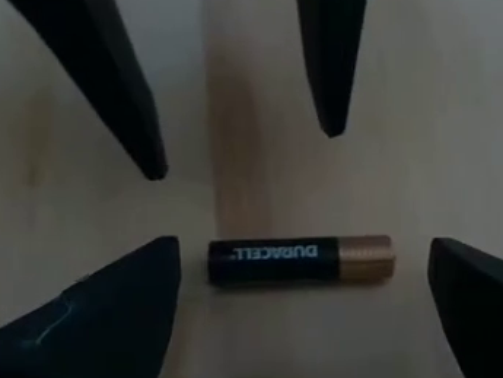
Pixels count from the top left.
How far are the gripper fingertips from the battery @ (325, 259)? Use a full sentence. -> Measured at the fingertips, my distance to the battery @ (325, 259) is 0.7 cm.
